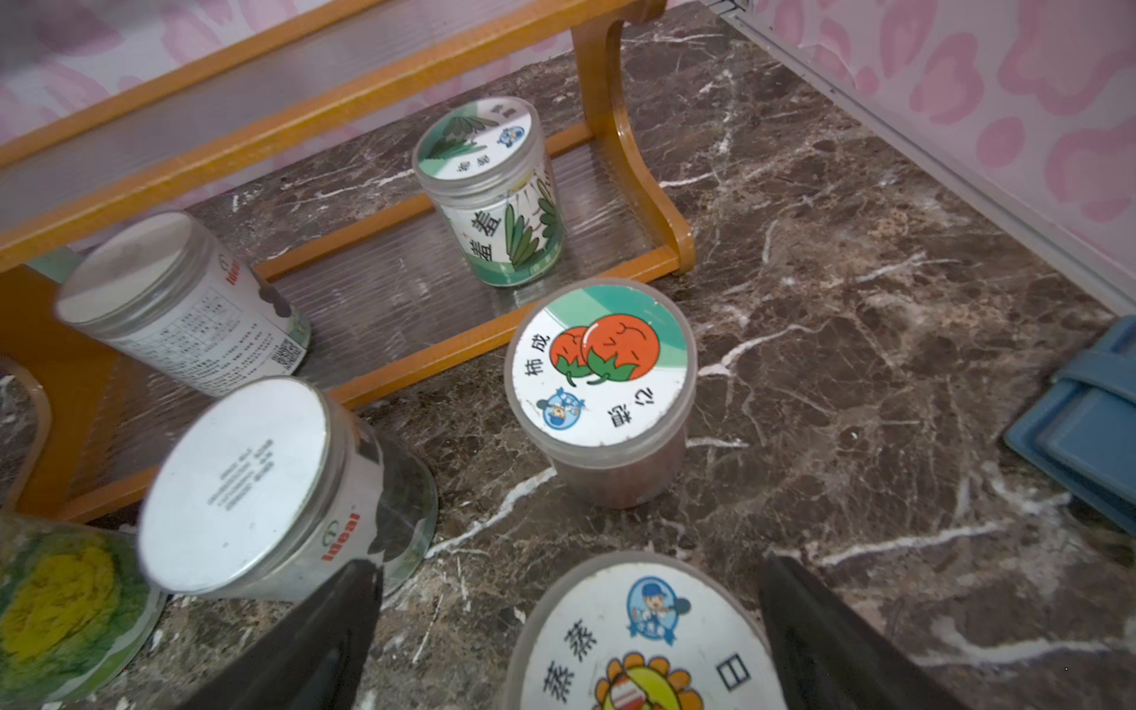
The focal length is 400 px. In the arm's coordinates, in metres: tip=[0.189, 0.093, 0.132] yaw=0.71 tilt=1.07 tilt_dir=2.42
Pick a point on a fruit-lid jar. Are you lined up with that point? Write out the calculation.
Fruit-lid jar: pixel (599, 362)
Going straight down, the gripper lands at: (598, 599)
Gap right in the picture ≈ 0.005 m
Gap up in the picture ≈ 0.084 m
Picture right, in the arm's axes = (cos(yaw), sin(yaw)) = (cos(0.71), sin(0.71)) = (0.758, 0.652)
Picture up, in the arm's axes = (-sin(yaw), cos(yaw)) = (-0.652, 0.758)
Move = gap right * picture right + gap up * picture up = 0.005 * (0.758, 0.652) + 0.084 * (-0.652, 0.758) = (-0.051, 0.067) m
New position = tip + move = (0.189, 0.093) + (-0.051, 0.067) = (0.138, 0.160) m
Length of the move = sqrt((-0.051)^2 + 0.067^2) = 0.084 m
Lined up (within 0.02 m)? 0.084 >= 0.02, so no
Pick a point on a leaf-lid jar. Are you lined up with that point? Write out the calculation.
Leaf-lid jar: pixel (486, 184)
Going straight down, the gripper lands at: (598, 599)
Gap right in the picture ≈ -0.055 m
Gap up in the picture ≈ 0.199 m
Picture right, in the arm's axes = (cos(yaw), sin(yaw)) = (cos(0.71), sin(0.71)) = (0.758, 0.652)
Picture up, in the arm's axes = (-sin(yaw), cos(yaw)) = (-0.652, 0.758)
Move = gap right * picture right + gap up * picture up = -0.055 * (0.758, 0.652) + 0.199 * (-0.652, 0.758) = (-0.171, 0.115) m
New position = tip + move = (0.189, 0.093) + (-0.171, 0.115) = (0.018, 0.208) m
Length of the move = sqrt((-0.171)^2 + 0.115^2) = 0.206 m
Lined up (within 0.02 m)? 0.206 >= 0.02, so no
